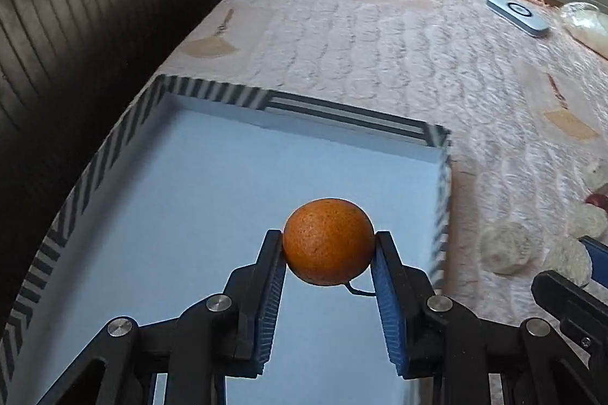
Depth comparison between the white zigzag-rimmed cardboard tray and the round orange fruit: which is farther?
The white zigzag-rimmed cardboard tray.
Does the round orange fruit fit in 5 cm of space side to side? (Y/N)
Y.
